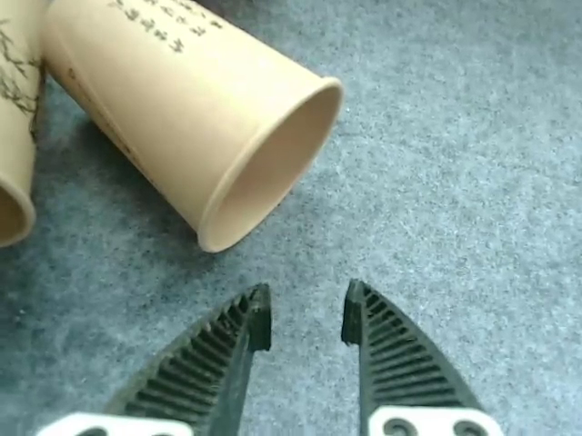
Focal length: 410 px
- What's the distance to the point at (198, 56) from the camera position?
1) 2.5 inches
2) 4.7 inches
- 2)
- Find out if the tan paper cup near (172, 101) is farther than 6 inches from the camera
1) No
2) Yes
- 1)
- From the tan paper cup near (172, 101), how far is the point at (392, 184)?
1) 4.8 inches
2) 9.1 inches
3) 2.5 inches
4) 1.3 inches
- 1)
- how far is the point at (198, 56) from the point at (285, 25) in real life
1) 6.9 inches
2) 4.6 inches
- 2)
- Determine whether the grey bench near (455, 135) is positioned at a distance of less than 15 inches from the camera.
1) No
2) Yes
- 2)
